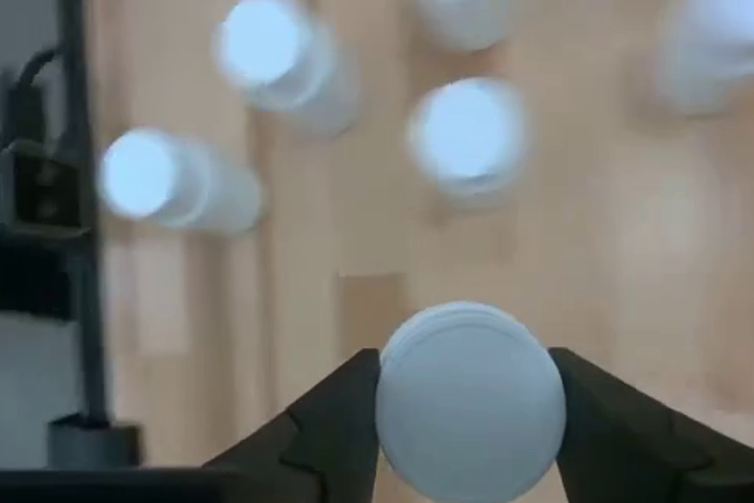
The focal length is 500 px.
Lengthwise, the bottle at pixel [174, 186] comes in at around 3 in.
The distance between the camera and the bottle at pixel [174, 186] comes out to 8 in.
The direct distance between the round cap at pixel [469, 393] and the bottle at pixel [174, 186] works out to 6 in.
